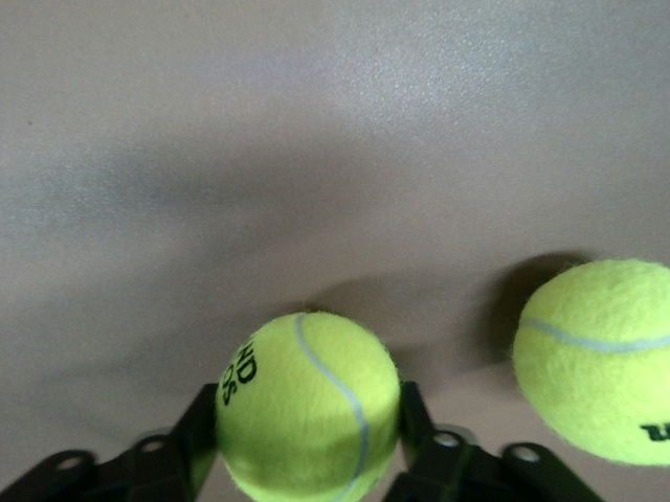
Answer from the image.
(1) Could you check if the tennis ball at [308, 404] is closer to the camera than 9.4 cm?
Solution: No
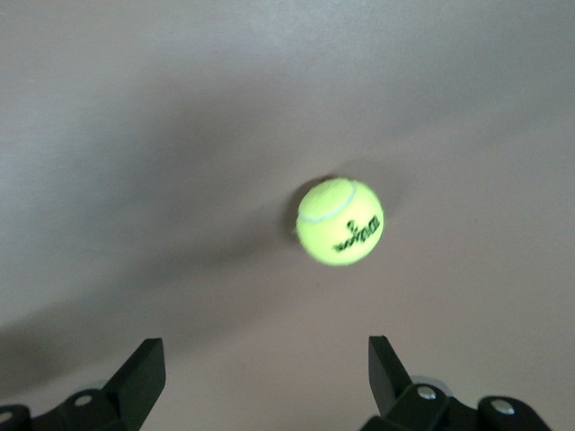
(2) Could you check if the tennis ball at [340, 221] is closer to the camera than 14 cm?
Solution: No
